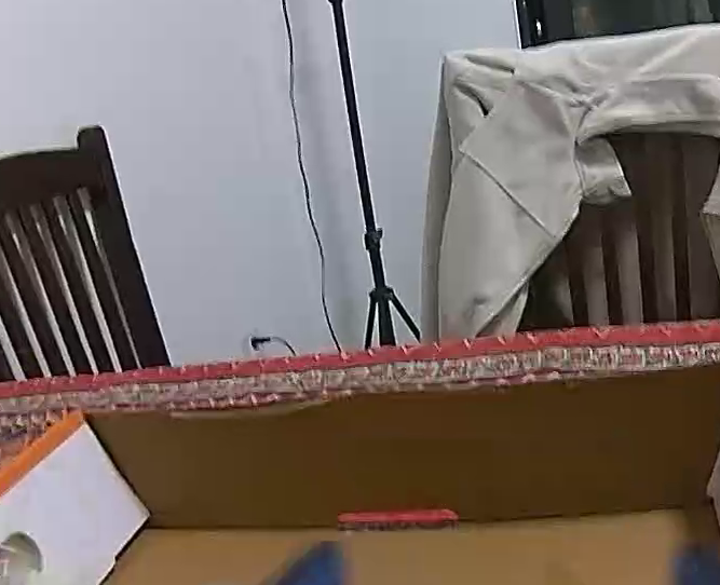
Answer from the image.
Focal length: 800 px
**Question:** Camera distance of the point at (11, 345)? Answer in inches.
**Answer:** Approximately 37.4in

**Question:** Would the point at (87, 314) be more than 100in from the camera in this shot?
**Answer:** No

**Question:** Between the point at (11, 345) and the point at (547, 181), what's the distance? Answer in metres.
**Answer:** Approximately 0.737m

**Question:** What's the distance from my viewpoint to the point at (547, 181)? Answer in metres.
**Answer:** Approximately 1.063m

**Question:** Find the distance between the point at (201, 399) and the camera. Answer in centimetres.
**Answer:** Approximately 59.4cm

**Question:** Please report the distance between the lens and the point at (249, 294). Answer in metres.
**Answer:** Approximately 1.621m

